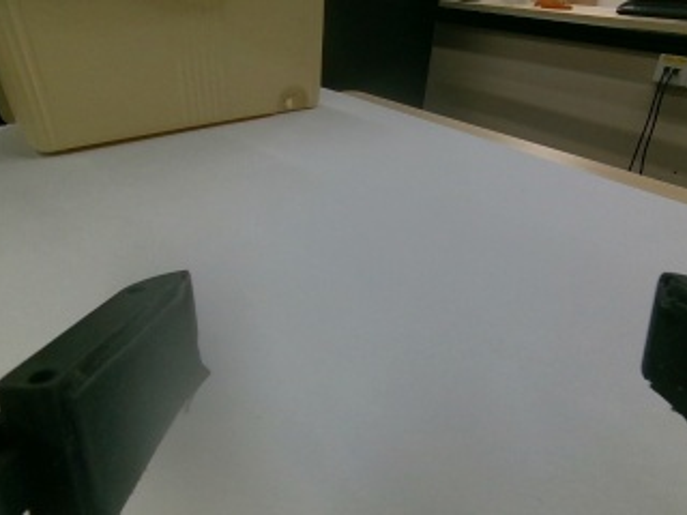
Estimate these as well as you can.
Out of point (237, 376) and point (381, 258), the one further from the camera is point (381, 258).
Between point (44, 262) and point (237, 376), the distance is 0.166m.
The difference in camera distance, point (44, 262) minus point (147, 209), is -0.062m.
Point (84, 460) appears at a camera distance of 0.062m.
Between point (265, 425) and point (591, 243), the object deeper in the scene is point (591, 243).
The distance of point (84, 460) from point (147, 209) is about 0.324m.
